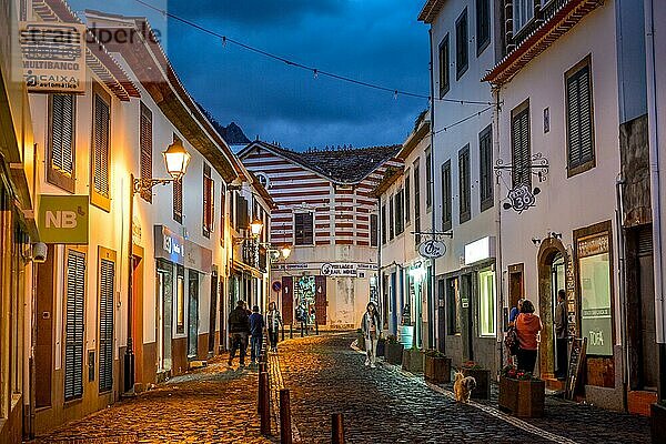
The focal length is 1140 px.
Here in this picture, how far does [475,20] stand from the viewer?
87.4 ft

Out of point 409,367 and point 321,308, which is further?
point 321,308

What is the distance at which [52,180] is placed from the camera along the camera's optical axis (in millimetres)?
15180

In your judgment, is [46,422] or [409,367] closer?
[46,422]

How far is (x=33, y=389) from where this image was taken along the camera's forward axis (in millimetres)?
14219

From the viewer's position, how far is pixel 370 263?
2554 inches

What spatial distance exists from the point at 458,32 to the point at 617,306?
1334 centimetres

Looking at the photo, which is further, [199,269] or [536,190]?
[199,269]

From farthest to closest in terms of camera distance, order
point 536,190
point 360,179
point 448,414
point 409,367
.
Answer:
point 360,179
point 409,367
point 536,190
point 448,414

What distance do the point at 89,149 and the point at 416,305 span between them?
21574 millimetres

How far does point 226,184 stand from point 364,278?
27392mm

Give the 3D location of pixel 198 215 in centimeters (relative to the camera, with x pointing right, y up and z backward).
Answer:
(-363, 16, -3064)

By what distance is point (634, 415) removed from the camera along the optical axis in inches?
633

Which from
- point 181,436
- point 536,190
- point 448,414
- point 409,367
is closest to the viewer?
point 181,436

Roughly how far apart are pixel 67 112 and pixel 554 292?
980 centimetres

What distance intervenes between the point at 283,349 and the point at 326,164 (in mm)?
27496

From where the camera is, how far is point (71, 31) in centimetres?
1379

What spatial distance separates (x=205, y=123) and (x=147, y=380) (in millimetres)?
8812

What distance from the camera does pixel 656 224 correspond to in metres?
15.7

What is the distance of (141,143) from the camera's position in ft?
71.8

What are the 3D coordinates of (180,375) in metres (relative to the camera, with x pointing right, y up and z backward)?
(-3.58, -3.61, -26.75)

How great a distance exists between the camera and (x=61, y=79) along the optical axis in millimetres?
12633

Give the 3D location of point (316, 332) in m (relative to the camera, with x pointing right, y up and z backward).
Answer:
(-0.83, -5.67, -58.56)
